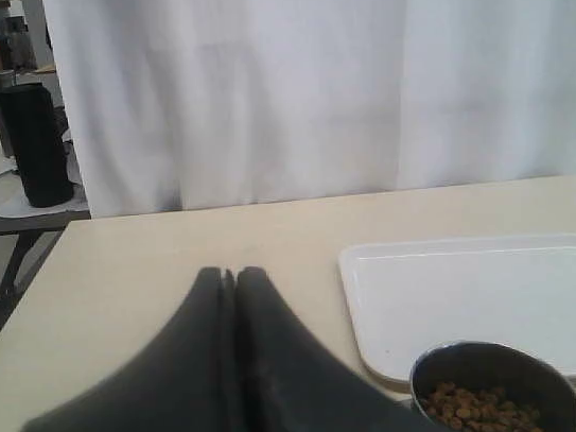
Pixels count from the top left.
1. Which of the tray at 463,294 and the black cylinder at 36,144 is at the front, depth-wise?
the tray
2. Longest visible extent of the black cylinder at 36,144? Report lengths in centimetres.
about 20.2 cm
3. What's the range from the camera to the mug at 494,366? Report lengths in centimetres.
about 35.2 cm
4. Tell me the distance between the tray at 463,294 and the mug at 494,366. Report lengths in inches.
about 6.8 in
